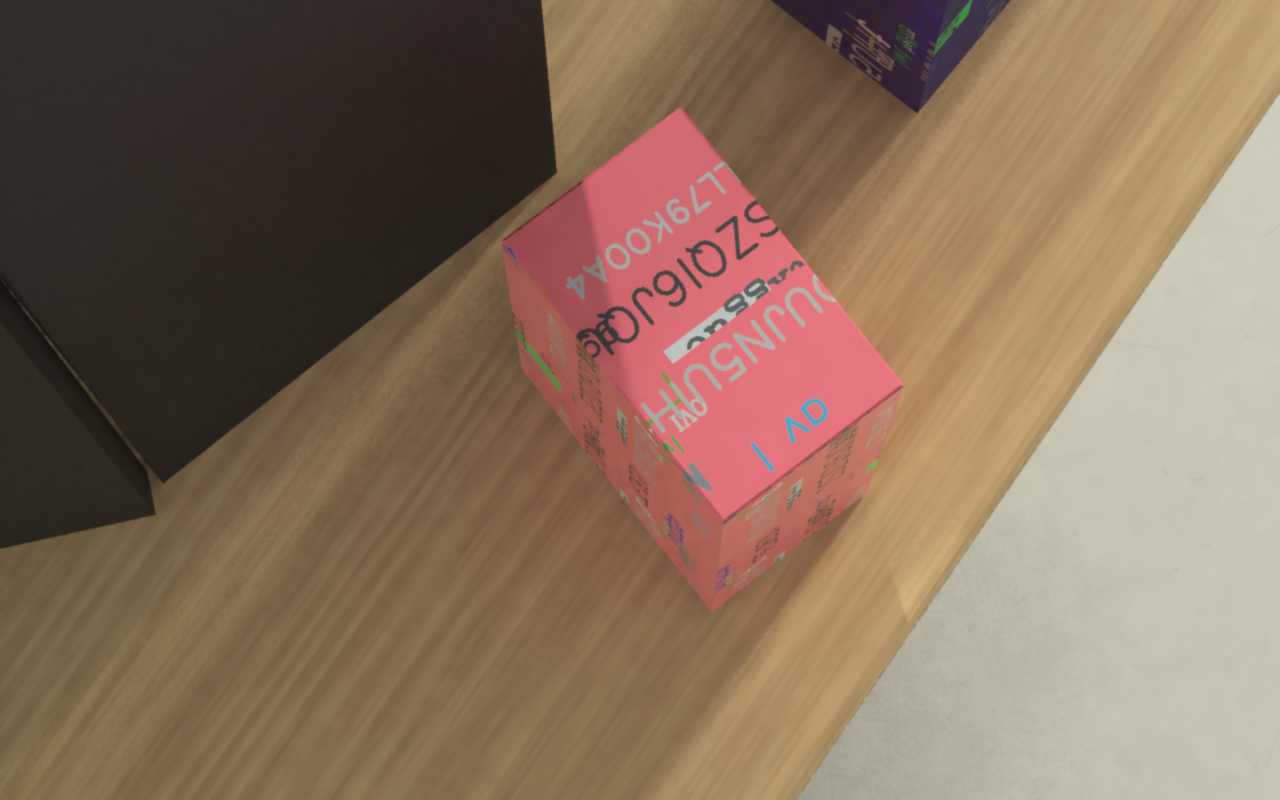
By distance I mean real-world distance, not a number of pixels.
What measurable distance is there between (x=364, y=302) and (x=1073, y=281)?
0.222 metres

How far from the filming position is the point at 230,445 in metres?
1.117

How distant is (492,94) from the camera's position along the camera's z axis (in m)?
1.003

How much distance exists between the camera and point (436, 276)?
3.698ft

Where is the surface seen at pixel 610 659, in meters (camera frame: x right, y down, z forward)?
(-0.009, 0.080, 1.103)

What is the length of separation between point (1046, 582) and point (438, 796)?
3.172ft

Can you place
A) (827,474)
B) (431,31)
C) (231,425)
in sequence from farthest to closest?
(231,425) > (827,474) > (431,31)

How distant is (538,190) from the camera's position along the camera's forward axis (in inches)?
44.59

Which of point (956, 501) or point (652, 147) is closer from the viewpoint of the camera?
point (652, 147)

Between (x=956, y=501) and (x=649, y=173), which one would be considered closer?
(x=649, y=173)

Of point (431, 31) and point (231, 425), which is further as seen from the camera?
point (231, 425)

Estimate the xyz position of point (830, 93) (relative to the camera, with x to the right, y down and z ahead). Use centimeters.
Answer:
(6.0, -9.7, 113.9)

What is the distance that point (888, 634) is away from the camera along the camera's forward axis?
110.5cm

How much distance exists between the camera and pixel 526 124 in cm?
105.7

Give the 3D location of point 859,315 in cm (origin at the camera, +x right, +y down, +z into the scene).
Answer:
(6.9, -2.6, 112.4)

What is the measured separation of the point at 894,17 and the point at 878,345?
0.362 ft

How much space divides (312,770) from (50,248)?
295mm

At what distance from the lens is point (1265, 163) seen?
6.775 ft

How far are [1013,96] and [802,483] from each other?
21.0 centimetres

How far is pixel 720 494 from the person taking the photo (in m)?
0.943

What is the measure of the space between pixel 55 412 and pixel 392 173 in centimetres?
12.1

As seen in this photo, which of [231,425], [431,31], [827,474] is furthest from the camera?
[231,425]

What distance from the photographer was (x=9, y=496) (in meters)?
1.034
